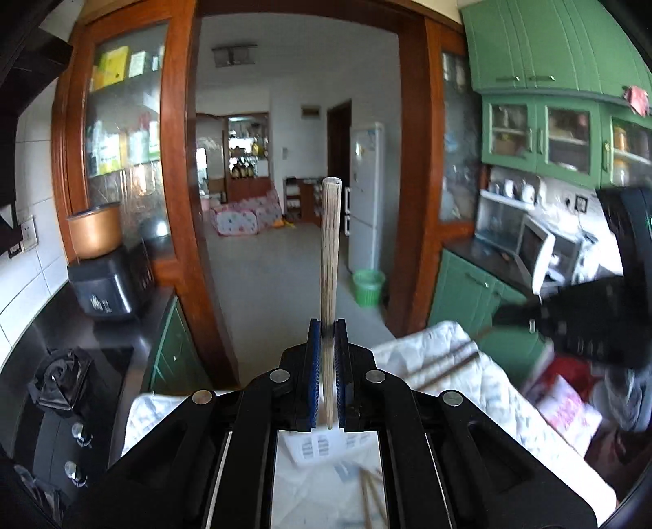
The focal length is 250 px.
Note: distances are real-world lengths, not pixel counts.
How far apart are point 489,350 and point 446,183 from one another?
0.93m

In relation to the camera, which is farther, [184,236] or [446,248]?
[446,248]

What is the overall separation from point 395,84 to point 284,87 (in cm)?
239.3

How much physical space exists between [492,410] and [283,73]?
4.79 m

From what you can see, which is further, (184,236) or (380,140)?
(380,140)

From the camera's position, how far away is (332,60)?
294.5 centimetres

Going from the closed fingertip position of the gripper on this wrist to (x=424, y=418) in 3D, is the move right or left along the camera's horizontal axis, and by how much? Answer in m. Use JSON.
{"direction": "right", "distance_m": 0.031}

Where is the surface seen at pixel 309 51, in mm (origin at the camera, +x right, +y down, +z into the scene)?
(-276, -3055, 2671)

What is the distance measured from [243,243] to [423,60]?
3.17 metres

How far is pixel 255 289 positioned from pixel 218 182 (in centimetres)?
305.8

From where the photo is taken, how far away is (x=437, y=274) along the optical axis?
1384 millimetres

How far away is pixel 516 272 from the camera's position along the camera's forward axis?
0.94 meters

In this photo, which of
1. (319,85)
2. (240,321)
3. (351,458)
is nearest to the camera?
(351,458)

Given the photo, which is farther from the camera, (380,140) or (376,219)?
(376,219)

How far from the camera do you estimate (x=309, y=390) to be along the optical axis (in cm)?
7.6

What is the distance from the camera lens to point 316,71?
3.41 meters

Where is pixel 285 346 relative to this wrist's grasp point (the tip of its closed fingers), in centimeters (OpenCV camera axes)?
(-29.7, 54.6, 153.5)

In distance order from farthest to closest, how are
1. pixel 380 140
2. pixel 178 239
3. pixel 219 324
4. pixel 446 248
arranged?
pixel 380 140
pixel 446 248
pixel 219 324
pixel 178 239

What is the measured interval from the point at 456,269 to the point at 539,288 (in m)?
0.52

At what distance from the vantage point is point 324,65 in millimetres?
3154

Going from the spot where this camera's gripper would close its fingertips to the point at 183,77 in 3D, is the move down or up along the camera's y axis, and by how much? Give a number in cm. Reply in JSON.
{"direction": "up", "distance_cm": 70.2}

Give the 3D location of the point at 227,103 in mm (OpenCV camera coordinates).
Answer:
(-1807, -2861, 3595)

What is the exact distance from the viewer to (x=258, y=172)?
4428 mm

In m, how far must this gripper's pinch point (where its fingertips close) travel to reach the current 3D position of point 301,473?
0.33

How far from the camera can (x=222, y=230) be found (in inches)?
146.81

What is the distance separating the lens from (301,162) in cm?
416.2

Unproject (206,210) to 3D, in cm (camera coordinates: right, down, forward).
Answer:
(-235.6, -100.9, 439.5)
